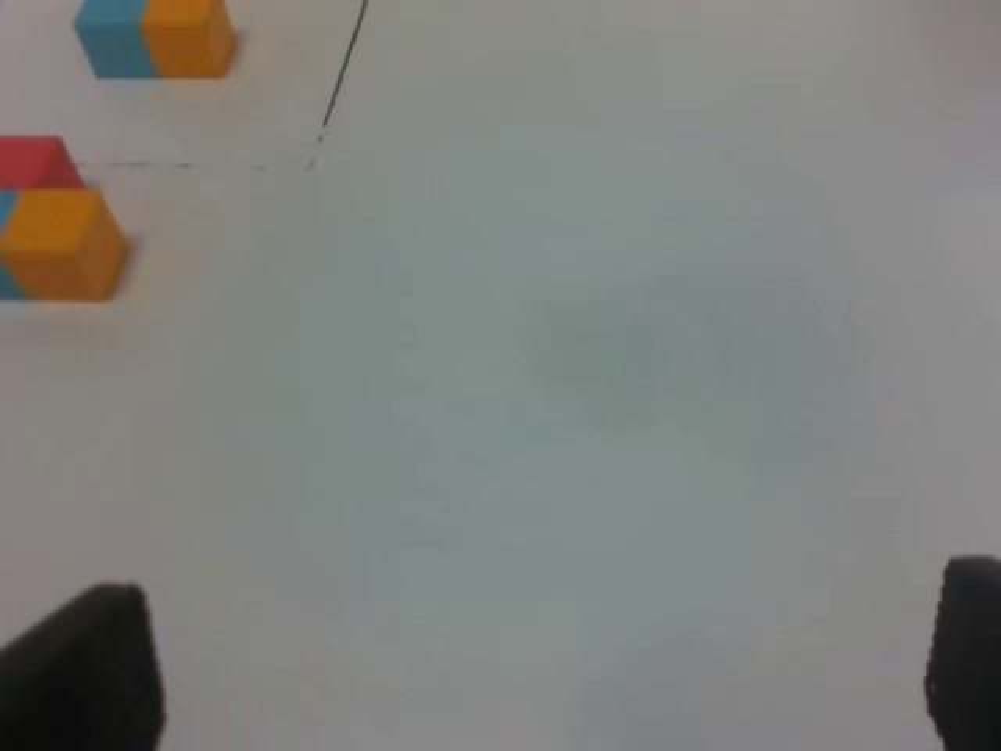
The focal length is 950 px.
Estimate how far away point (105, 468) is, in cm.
41.0
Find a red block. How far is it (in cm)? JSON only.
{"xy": [33, 160], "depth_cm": 48.7}
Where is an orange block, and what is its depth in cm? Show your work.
Position in the image: (64, 249)
Edges: (64, 190), (64, 299)
Apparent span = 299 − 190 = 109 px
True span ≈ 5.3 cm
Depth = focal length × true span / apparent span = 950 × 5.3 / 109 = 46.2 cm
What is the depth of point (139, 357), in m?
0.448
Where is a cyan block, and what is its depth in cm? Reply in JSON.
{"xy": [105, 24], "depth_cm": 55.6}
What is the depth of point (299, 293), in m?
0.473
